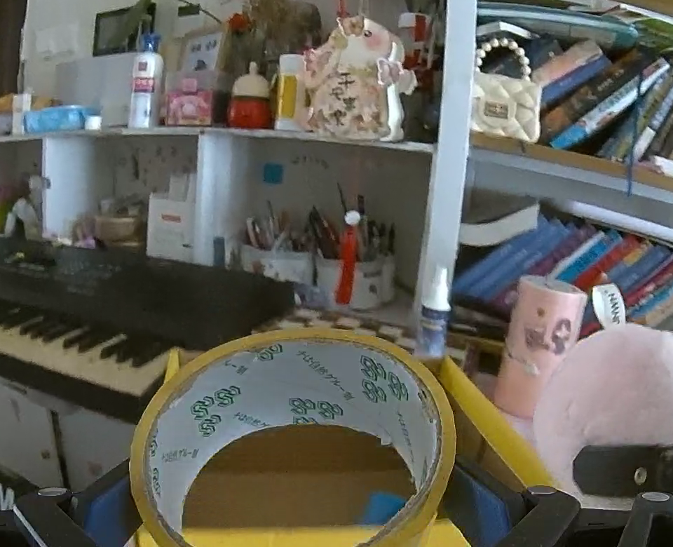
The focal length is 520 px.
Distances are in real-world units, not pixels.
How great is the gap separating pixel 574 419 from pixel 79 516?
0.572 ft

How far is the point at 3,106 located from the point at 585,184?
128.3 centimetres

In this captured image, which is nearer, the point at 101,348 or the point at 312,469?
the point at 312,469

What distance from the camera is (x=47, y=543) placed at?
66 millimetres

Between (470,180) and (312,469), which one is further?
(470,180)

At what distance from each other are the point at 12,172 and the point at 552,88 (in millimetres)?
1288

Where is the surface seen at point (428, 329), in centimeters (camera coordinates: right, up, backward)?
(10.7, -6.3, -60.0)

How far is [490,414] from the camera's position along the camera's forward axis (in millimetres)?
357

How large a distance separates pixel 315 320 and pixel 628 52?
0.61 meters

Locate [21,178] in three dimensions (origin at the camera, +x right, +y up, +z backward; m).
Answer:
(-0.834, 0.279, -1.211)

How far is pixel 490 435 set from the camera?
351mm

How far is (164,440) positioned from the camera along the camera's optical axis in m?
0.13

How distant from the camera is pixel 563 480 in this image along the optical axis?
179 millimetres

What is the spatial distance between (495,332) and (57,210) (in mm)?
896

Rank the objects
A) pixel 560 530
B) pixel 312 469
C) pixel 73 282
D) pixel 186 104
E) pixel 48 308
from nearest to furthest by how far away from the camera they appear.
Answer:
pixel 560 530 → pixel 312 469 → pixel 48 308 → pixel 73 282 → pixel 186 104

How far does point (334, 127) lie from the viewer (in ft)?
2.33

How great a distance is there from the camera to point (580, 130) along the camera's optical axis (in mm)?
677

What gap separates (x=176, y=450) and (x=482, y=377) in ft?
2.02

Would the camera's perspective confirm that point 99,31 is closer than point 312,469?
No

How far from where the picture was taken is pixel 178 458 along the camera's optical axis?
138mm

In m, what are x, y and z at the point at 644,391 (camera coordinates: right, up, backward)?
(0.114, -0.040, -0.166)

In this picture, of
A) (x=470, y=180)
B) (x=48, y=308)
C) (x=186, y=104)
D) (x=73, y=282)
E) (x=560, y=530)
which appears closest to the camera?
(x=560, y=530)

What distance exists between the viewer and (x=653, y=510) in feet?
0.26
